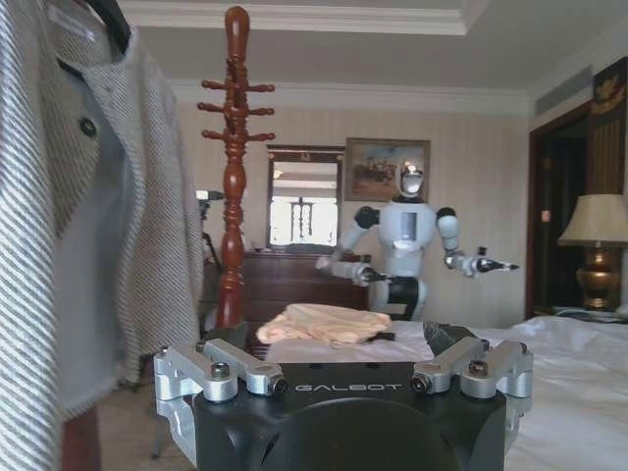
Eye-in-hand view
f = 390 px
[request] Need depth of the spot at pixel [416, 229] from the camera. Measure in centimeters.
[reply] 190.0 cm
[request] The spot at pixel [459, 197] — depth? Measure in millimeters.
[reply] 3707 mm
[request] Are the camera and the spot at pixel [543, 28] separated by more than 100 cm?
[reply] yes
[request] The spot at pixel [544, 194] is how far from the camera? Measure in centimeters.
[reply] 356.2 cm
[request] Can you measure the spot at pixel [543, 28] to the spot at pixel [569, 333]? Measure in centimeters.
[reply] 224.9 cm
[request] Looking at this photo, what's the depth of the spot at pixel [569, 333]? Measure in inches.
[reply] 58.6 in
